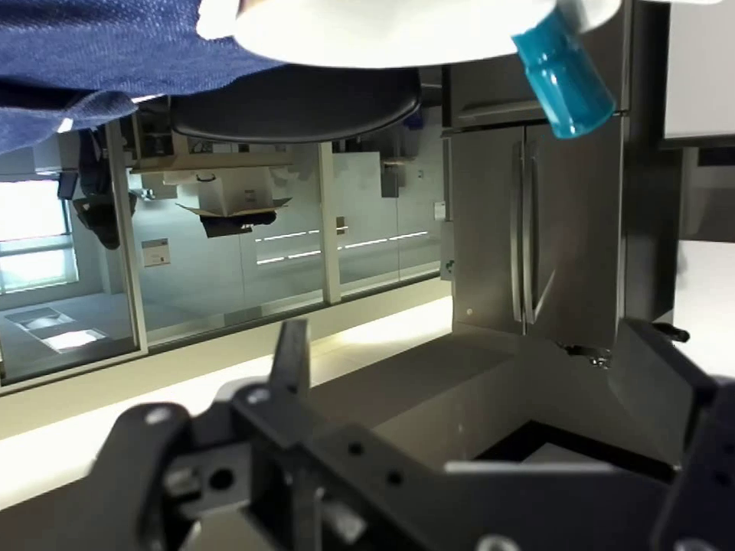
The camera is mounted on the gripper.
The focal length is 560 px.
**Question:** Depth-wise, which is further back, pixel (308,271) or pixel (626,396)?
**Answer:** pixel (308,271)

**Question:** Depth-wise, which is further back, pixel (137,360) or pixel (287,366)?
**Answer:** pixel (137,360)

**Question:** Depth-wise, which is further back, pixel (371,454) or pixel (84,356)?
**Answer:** pixel (84,356)

